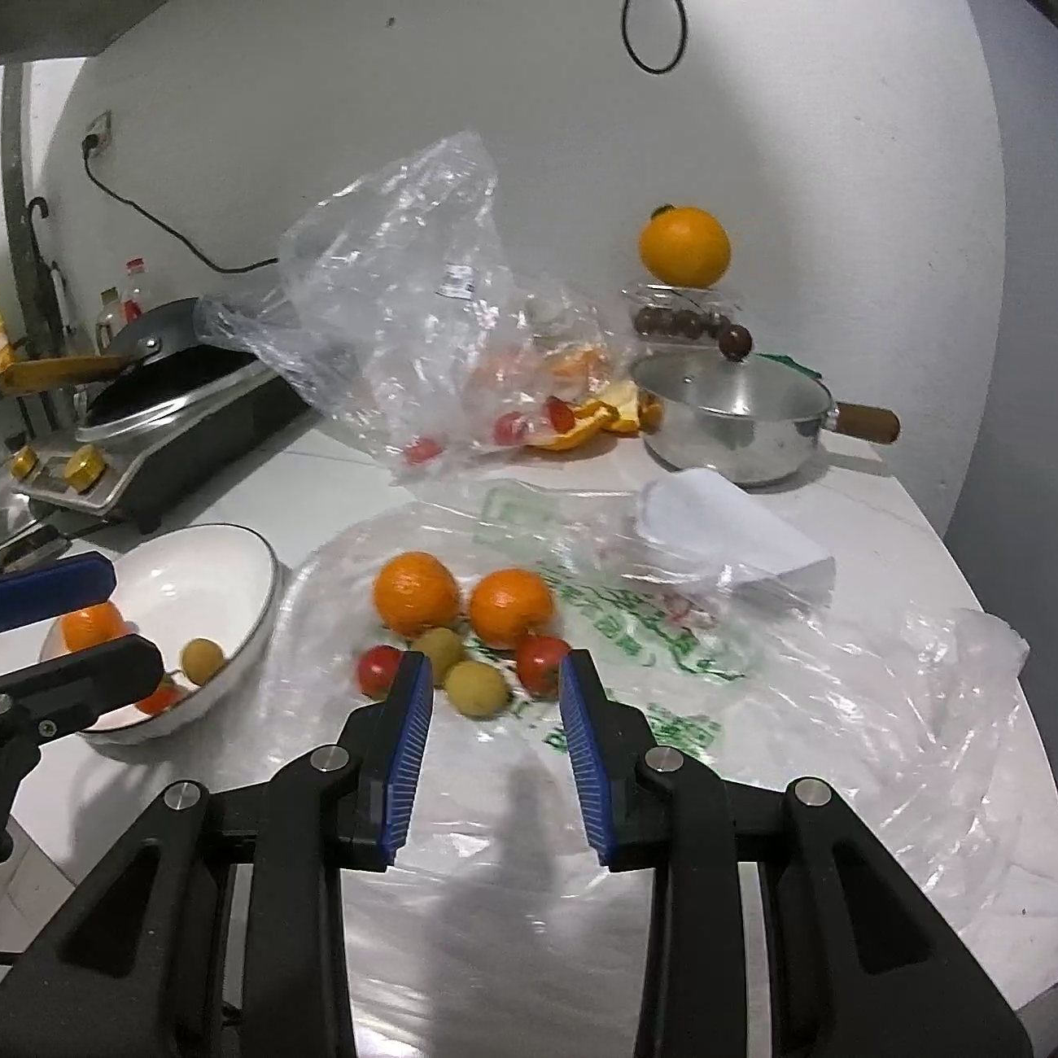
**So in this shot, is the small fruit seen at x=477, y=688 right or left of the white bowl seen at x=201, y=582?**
Right.

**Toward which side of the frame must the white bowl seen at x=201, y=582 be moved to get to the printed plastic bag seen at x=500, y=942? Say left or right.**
Right.

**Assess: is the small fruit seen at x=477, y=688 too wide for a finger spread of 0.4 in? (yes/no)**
Yes.

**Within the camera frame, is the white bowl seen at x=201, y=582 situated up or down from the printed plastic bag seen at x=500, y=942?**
Up.

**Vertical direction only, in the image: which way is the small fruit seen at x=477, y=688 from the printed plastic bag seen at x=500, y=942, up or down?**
Up.

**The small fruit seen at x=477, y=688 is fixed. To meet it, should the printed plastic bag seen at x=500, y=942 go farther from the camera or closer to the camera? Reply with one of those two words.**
Farther.

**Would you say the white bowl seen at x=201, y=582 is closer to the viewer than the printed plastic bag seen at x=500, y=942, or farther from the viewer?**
Farther.

